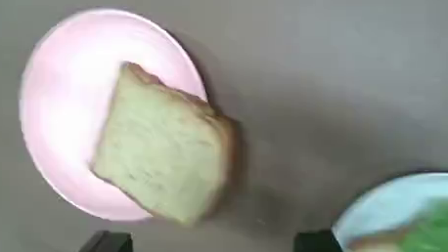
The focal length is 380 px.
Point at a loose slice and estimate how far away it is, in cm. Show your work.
Location: (164, 156)
Endpoints: (135, 200), (192, 96)
Size in pixels = sqrt((192 - 135)^2 + (200 - 96)^2) = 119 px
True size ≈ 10.8 cm
Depth = focal length * true size / size in pixels = 380 * 10.8 / 119 = 34.5 cm
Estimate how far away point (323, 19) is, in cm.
32.3
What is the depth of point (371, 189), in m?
0.330
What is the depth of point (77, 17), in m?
0.348
